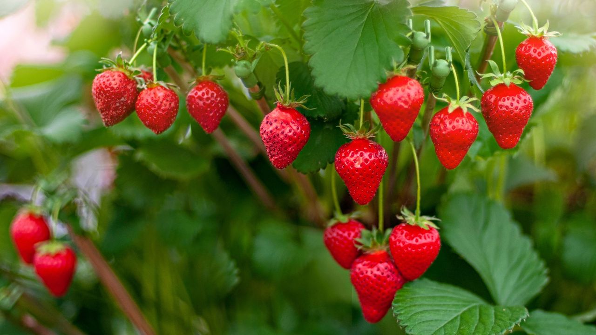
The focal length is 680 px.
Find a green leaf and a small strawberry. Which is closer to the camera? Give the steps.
Green leaf: pixel (493, 248), depth ≈ 41.1 cm
Small strawberry: pixel (414, 245), depth ≈ 33.4 cm
Comparison: 33.4 < 41.1
Closer to the camera: small strawberry
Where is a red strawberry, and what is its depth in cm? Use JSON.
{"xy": [375, 283], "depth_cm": 34.4}
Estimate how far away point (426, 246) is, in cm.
33.5
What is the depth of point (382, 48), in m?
0.300
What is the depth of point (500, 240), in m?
0.414
